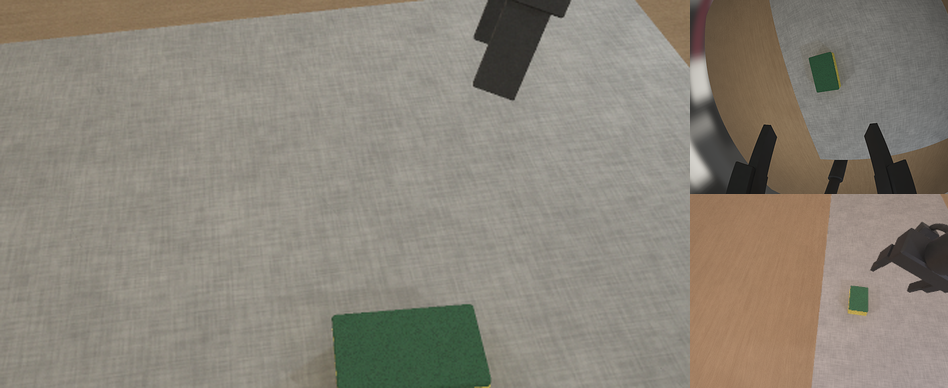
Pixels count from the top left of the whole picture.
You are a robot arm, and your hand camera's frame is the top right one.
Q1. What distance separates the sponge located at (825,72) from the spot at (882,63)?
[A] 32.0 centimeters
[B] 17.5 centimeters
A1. B

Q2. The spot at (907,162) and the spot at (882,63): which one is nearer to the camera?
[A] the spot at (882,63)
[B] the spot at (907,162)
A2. A

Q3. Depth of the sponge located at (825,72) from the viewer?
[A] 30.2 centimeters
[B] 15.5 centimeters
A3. A

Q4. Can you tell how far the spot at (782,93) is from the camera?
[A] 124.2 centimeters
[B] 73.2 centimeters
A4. A

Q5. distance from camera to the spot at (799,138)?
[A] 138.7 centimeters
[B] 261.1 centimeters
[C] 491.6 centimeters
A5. A

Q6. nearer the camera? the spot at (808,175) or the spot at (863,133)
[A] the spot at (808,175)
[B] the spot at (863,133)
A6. B

